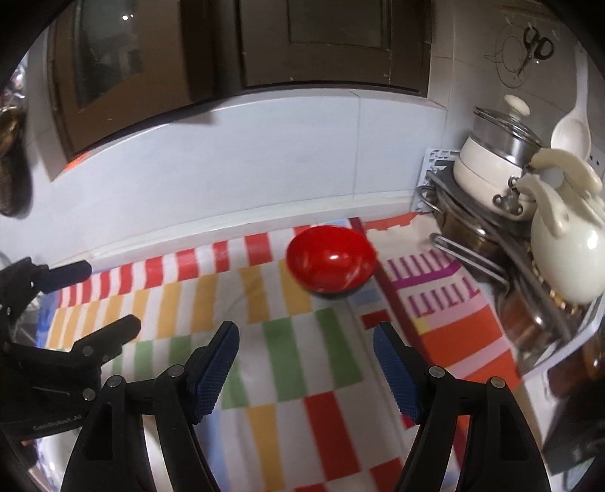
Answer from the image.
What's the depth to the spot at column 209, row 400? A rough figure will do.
approx. 7 cm

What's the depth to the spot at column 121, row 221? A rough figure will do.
approx. 34 cm

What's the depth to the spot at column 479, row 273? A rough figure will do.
approx. 32 cm

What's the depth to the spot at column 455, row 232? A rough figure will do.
approx. 33 cm

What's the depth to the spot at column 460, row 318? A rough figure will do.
approx. 30 cm

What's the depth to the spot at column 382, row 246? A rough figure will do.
approx. 41 cm

